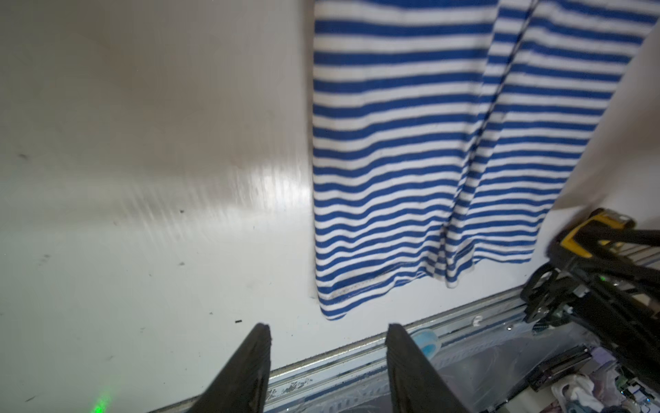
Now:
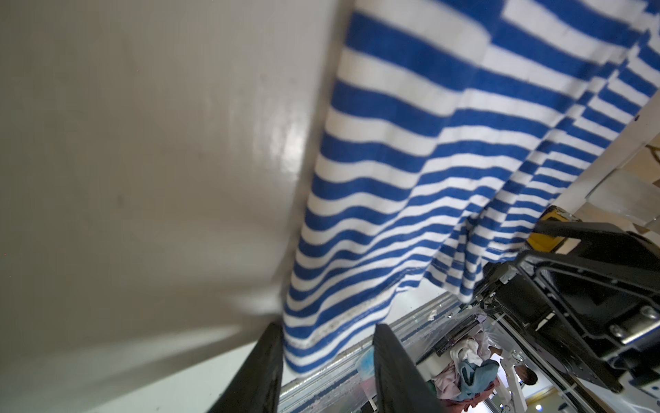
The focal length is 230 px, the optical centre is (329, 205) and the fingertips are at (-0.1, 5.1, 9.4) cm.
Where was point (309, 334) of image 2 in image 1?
[329, 292]
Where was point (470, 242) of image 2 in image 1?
[446, 243]
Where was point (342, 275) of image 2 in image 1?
[346, 262]
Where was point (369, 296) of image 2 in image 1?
[368, 277]
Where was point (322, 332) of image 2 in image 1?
[337, 293]
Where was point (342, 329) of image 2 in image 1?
[351, 294]
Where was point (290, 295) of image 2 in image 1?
[314, 271]
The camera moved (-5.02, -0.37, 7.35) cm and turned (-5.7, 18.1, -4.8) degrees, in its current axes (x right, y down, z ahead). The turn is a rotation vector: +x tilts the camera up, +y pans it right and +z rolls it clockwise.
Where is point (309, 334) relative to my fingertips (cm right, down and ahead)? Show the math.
Same point in image 1: (329, 292)
Lens distortion: small
Without the rotation = (329, 292) rotated by (5.7, -18.1, 4.8) degrees = (248, 267)
Disparity in y = 267 - 334 = -67 px
Pixels from centre = 267 - 205 = 62 px
Depth = (focal length * move down - pixels from centre * move ahead) / disparity = (230 * (-0.37) - 62 * 7.35) / (-67) = (-85.1 - 455.7) / (-67) = -540.8 / (-67) = 8.1 cm
Right of the camera ≈ -0.7 cm
Down from the camera ≈ 4.2 cm
From the fingertips = (right, down, depth) - fingertips = (-0.7, 4.2, 8.1) - (-0.1, 5.1, 9.4) = (-0.6, -0.9, -1.3) cm
If I closed now, would that point be between the fingertips? maybe
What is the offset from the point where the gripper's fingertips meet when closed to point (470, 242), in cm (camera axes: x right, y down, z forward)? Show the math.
Same point in image 1: (446, 243)
Lens distortion: small
Without the rotation = (446, 243) rotated by (5.7, -18.1, 4.8) degrees = (362, 223)
Disparity in x = 362 - 470 = -108 px
Pixels from centre = 362 - 329 = 33 px
Depth = (focal length * move right - pixels from centre * move ahead) / disparity = (230 * (-5.02) - 33 * 7.35) / (-108) = (-1154.6 - 242.55) / (-108) = -1397.15 / (-108) = 12.9 cm
Right of the camera ≈ 7.9 cm
Down from the camera ≈ 1.9 cm
From the fingertips = (right, down, depth) - fingertips = (7.9, 1.9, 12.9) - (-0.1, 5.1, 9.4) = (8.0, -3.2, 3.5) cm
If I closed now, would that point be between the fingertips? no
